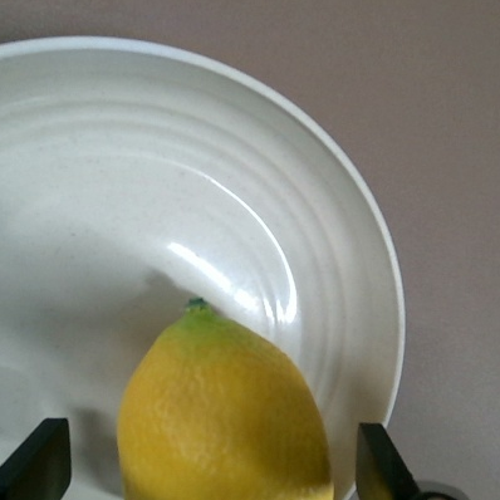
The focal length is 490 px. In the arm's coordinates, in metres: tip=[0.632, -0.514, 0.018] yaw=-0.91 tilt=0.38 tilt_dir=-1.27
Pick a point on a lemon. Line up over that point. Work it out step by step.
Lemon: pixel (222, 441)
Where the gripper would land: (214, 445)
Error right in the image ≈ -0.008 m
Error up in the image ≈ 0.027 m
Image right, in the arm's axes = (cos(yaw), sin(yaw)) = (cos(-0.91), sin(-0.91)) = (0.614, -0.790)
Image up, in the arm's axes = (-sin(yaw), cos(yaw)) = (0.790, 0.614)
Move = error right · image right + error up · image up = -0.008 · (0.614, -0.790) + 0.027 · (0.790, 0.614) = (0.016, 0.023) m
New position = tip + move = (0.632, -0.514) + (0.016, 0.023) = (0.648, -0.491) m
Length of the move = √(0.016² + 0.023²) = 0.028 m
Lined up already (within 0.02 m)? 0.028 ≥ 0.02, so no
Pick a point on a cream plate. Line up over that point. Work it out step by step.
Cream plate: pixel (44, 192)
Where the gripper would land: (214, 445)
Error right in the image ≈ -0.045 m
Error up in the image ≈ 0.086 m
Image right, in the arm's axes = (cos(yaw), sin(yaw)) = (cos(-0.91), sin(-0.91)) = (0.614, -0.790)
Image up, in the arm's axes = (-sin(yaw), cos(yaw)) = (0.790, 0.614)
Move = error right · image right + error up · image up = -0.045 · (0.614, -0.790) + 0.086 · (0.790, 0.614) = (0.040, 0.088) m
New position = tip + move = (0.632, -0.514) + (0.040, 0.088) = (0.672, -0.426) m
Length of the move = √(0.040² + 0.088²) = 0.097 m
Lined up already (within 0.02 m)? 0.097 ≥ 0.02, so no
